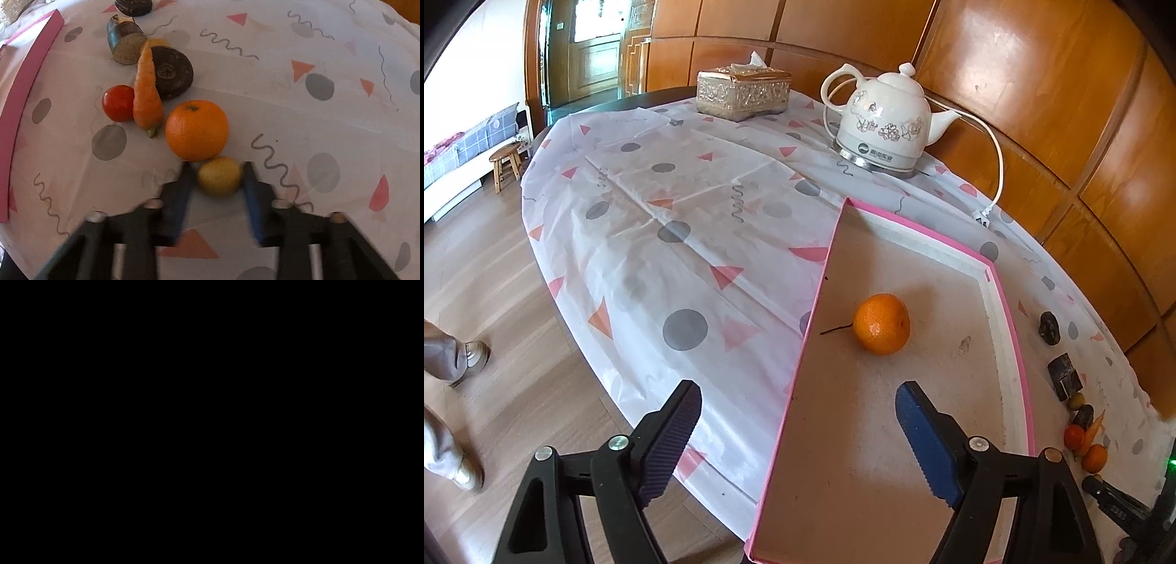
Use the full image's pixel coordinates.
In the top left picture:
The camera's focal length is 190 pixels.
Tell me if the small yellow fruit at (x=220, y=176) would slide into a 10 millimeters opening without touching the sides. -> nope
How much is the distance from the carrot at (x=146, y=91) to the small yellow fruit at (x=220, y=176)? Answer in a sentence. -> I'd say 69 millimeters.
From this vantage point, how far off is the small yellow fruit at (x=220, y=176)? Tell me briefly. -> Around 102 millimeters.
